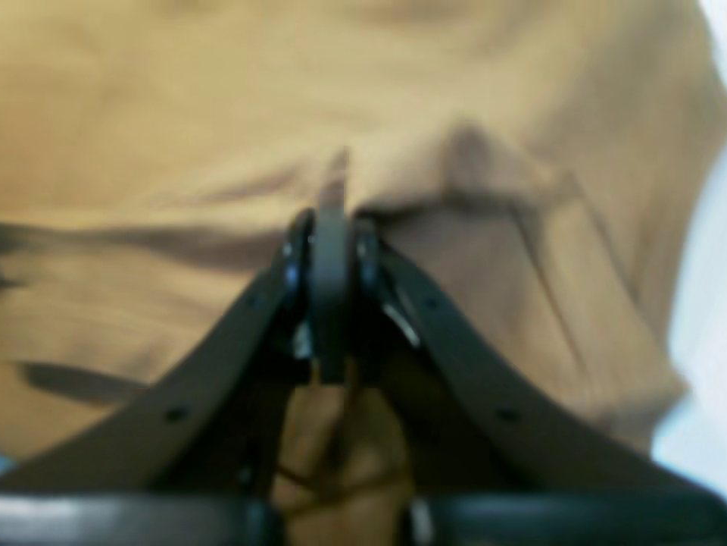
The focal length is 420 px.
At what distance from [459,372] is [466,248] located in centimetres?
6.7

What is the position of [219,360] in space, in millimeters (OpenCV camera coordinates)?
(-24, 14, 67)

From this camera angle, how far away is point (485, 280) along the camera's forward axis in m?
0.124

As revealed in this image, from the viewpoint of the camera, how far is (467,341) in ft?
0.240

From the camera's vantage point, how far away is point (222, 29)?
19.4 cm

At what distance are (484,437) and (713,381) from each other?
107mm

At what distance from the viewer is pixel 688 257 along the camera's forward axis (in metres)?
0.129

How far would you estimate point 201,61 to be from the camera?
0.186 meters

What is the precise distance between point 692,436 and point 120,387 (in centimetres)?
17.5

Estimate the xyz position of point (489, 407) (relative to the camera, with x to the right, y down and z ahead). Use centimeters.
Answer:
(1.8, 1.9, 5.9)

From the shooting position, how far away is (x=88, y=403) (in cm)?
13.8

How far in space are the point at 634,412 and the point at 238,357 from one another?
10.1cm

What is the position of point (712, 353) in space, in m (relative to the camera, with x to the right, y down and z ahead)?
(0.101, 0.023, 0.124)

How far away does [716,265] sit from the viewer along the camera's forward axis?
5.13 inches

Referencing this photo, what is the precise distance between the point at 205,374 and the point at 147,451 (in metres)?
0.016

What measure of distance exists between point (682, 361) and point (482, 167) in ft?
0.265

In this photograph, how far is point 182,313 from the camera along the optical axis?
0.462 feet

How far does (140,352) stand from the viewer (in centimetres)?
13.8

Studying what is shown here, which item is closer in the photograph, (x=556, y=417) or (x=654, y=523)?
(x=654, y=523)
